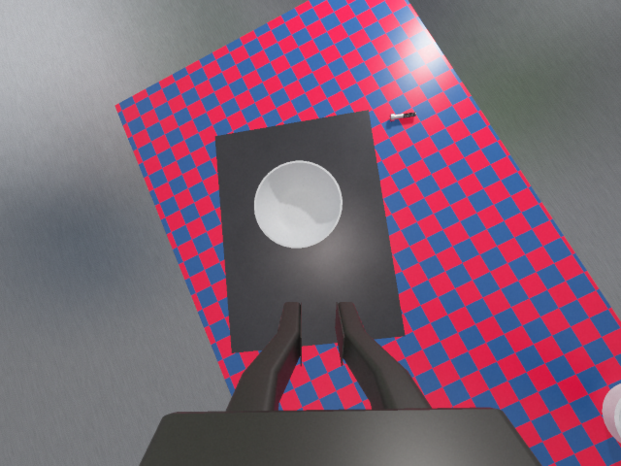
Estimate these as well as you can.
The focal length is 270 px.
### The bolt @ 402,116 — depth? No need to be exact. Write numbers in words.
forty-six centimetres

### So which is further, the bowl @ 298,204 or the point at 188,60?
the point at 188,60

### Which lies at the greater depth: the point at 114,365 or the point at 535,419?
the point at 114,365

